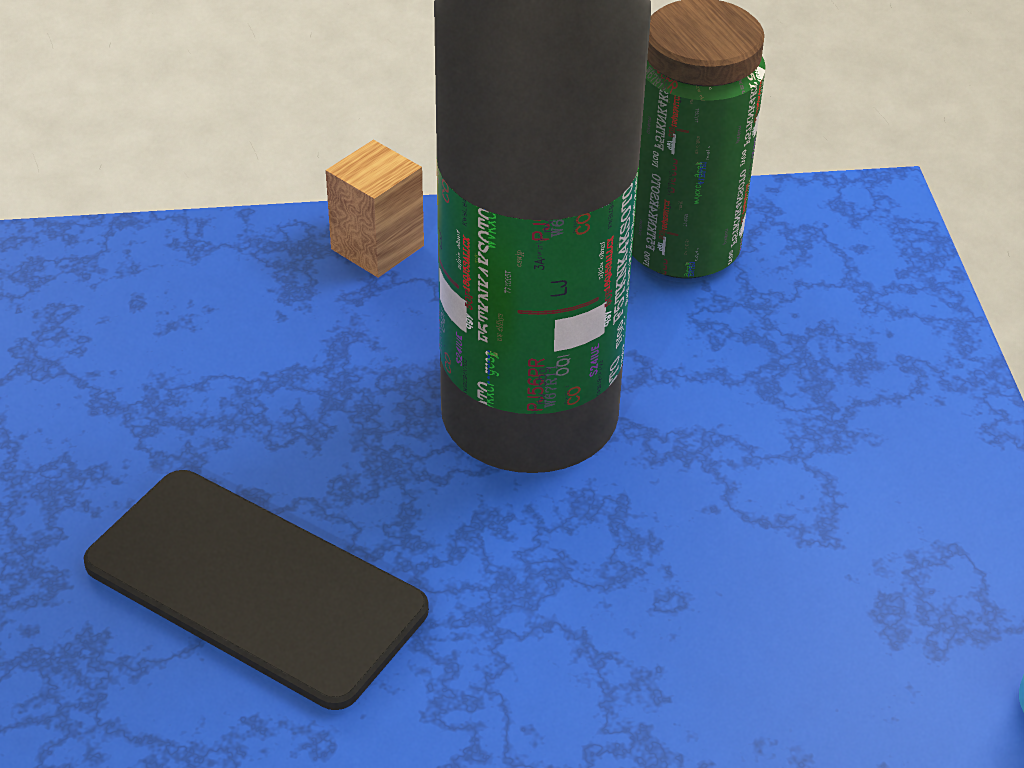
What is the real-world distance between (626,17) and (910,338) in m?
0.301

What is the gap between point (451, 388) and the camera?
859 millimetres

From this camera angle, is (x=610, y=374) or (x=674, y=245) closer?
(x=610, y=374)

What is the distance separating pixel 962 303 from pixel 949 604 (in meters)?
0.207

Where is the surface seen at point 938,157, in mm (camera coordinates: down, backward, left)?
(-321, -2577, -604)

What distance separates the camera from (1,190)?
8.175 feet

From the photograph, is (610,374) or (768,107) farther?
(768,107)

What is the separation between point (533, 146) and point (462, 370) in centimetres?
14.3

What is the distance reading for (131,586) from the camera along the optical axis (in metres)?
0.804

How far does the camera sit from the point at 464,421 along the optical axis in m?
0.863

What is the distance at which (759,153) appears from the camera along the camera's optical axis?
8.456 feet

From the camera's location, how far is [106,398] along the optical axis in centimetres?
89.9

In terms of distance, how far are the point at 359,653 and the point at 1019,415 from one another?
0.353 meters

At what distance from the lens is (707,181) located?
3.011ft

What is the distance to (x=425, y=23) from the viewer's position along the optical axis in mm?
2801

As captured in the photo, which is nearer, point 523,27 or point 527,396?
point 523,27

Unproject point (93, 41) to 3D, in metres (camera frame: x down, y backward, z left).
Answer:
(-0.518, -2.752, 0.633)

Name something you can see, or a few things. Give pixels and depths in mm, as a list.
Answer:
- phone (258,588): 804 mm
